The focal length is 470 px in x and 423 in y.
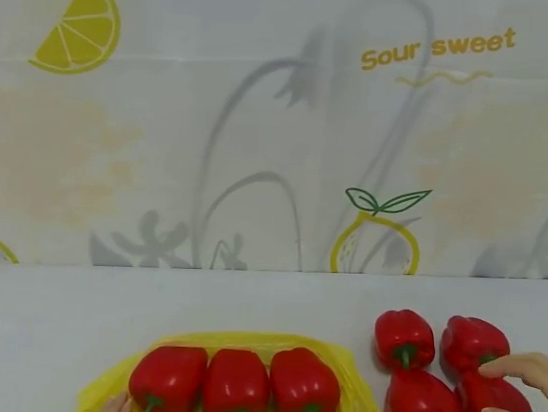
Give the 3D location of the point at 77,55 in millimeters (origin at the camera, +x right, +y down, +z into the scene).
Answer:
(-208, -176, 507)

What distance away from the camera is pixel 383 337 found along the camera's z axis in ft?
1.814

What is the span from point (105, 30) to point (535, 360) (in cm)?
54.7

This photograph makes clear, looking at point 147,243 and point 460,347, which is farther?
point 147,243

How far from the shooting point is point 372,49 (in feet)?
1.678

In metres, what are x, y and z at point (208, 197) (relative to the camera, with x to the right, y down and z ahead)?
(-0.086, -0.013, 0.627)

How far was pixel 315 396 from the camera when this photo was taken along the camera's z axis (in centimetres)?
47.1

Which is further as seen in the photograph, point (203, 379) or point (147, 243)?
point (147, 243)

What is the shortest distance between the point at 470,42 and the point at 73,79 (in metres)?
0.429

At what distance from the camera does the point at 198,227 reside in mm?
656

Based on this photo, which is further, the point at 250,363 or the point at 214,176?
the point at 214,176

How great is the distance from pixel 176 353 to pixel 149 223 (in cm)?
21.3

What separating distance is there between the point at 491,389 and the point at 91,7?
1.968 feet

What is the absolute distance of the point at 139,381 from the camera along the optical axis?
0.474 m

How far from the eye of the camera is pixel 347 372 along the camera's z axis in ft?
1.589

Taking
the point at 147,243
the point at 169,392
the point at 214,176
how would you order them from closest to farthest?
the point at 169,392, the point at 214,176, the point at 147,243

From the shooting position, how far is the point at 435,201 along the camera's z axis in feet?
2.069

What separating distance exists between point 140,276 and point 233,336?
0.203 metres

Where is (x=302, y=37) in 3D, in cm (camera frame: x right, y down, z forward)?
(3.0, -19.7, 49.8)

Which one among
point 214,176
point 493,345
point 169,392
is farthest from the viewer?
point 214,176

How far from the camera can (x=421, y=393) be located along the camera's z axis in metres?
0.483

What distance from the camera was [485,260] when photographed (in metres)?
0.695

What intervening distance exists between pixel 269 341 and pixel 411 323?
0.569 feet
